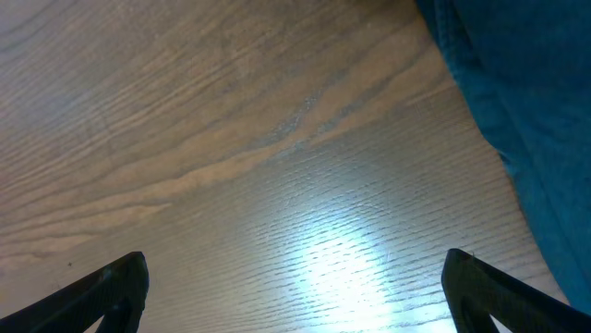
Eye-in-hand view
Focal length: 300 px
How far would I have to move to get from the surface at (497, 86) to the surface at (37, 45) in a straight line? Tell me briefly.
It comes to 14.9 in.

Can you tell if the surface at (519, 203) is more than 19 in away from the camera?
No.

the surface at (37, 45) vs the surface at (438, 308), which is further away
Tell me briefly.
The surface at (37, 45) is further away.

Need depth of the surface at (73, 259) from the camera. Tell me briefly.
It's roughly 12.7 in from the lens.

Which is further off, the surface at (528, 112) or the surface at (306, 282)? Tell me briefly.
The surface at (306, 282) is the more distant one.

